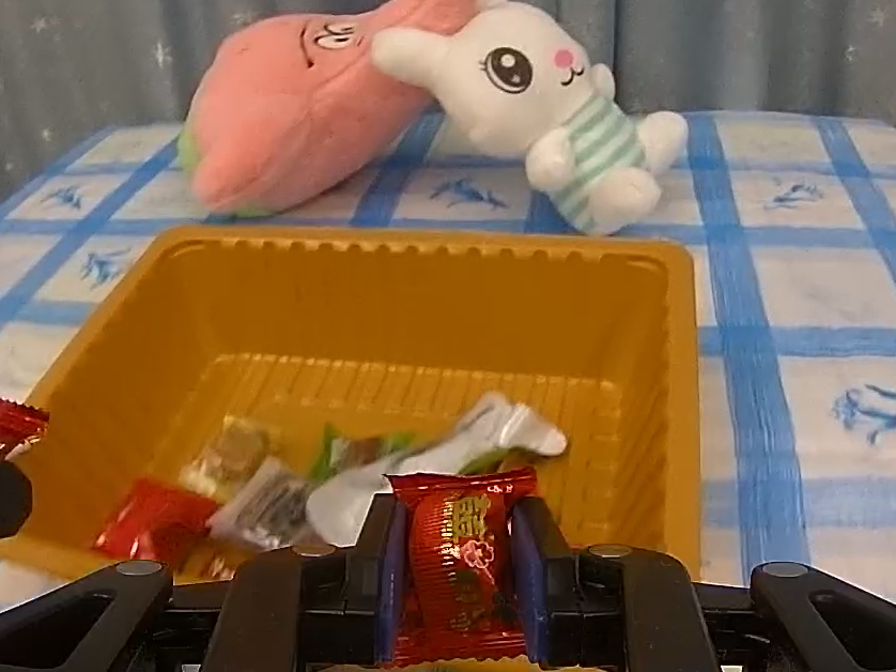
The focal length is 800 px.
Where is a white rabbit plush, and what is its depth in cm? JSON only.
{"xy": [510, 78], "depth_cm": 44.0}
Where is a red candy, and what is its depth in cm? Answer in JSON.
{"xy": [457, 614], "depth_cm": 12.0}
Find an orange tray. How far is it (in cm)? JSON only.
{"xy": [302, 330], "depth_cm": 40.5}
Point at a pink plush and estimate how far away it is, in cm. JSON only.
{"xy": [290, 112], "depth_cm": 48.5}
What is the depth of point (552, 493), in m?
0.330
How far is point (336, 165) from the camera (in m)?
0.525
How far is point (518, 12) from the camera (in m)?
0.465
